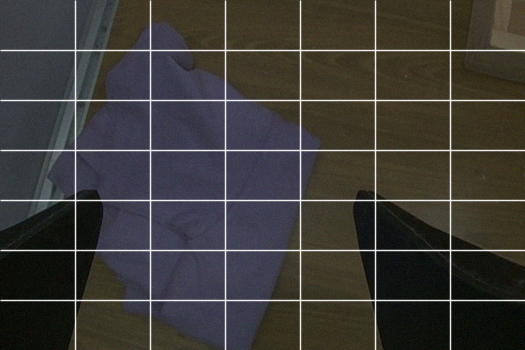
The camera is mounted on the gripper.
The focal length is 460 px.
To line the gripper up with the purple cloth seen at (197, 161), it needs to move 33 millimetres to the left.
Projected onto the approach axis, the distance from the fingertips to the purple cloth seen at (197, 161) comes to 147 millimetres.
